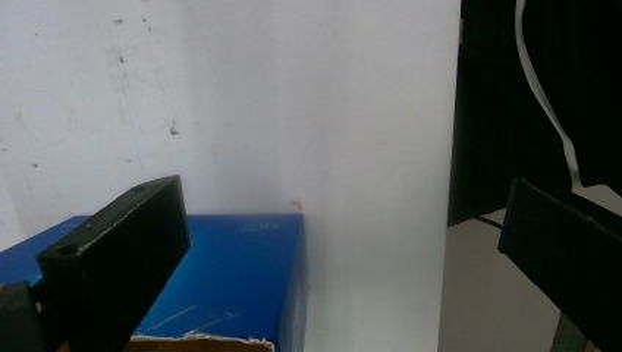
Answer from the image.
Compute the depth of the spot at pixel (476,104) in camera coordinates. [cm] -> 38.2cm
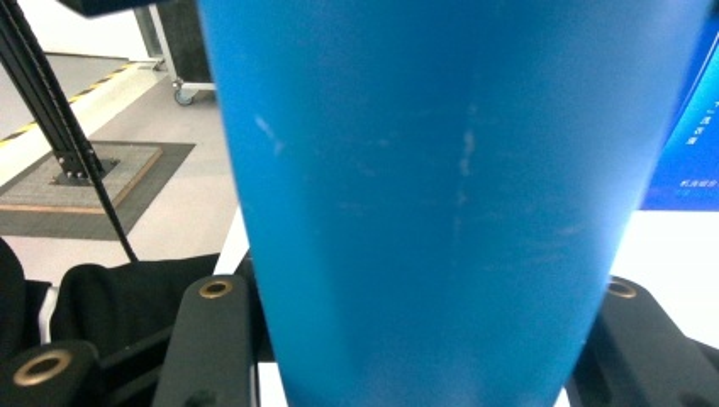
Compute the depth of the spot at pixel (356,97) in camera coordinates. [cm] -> 3.8cm
